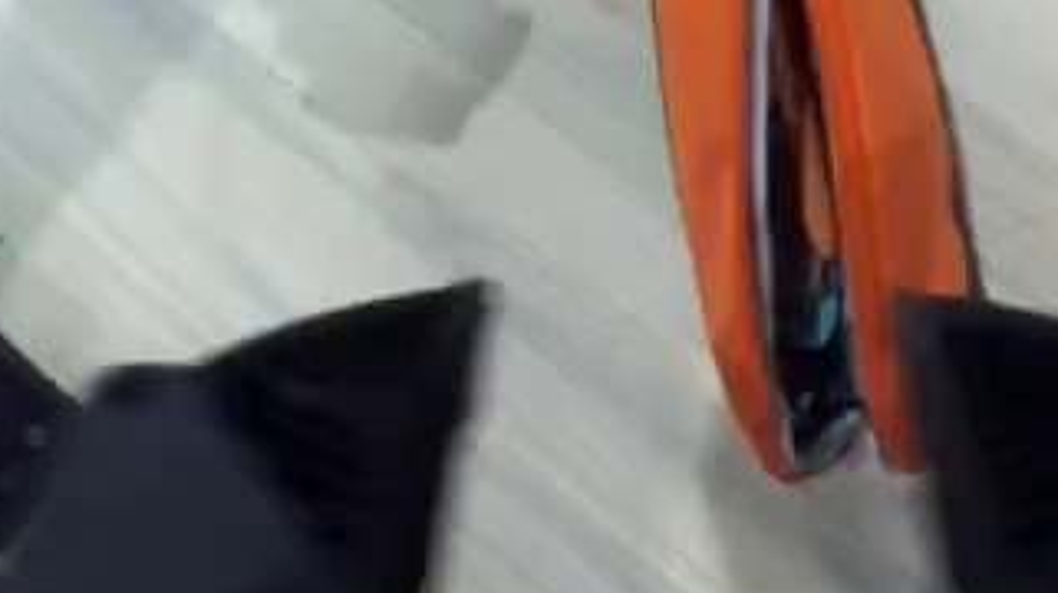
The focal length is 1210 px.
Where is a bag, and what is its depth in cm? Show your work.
Pixel: (805, 110)
Edges: (670, 133), (938, 79)
Span in pixels = sqrt((938 - 670)^2 + (133 - 79)^2) = 273 px
True span ≈ 8.1 cm
Depth = focal length * true span / span in pixels = 1210 * 8.1 / 273 = 35.9 cm
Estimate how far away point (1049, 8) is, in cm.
40.4
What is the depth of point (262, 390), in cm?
15.4
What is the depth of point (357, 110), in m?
0.454
